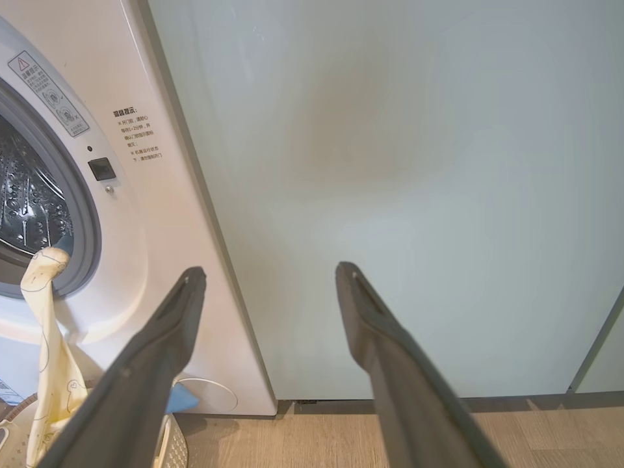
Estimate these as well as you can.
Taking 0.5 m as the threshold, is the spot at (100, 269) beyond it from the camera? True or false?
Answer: false
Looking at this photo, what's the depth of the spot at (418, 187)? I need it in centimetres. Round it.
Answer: Approximately 29 cm.
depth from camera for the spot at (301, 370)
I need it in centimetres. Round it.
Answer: About 45 cm from the camera.
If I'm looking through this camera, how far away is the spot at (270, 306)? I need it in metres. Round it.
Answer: Roughly 0.38 m from the viewpoint.
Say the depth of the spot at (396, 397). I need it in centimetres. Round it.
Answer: Estimated at 7 cm.
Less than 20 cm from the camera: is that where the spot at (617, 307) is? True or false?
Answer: false
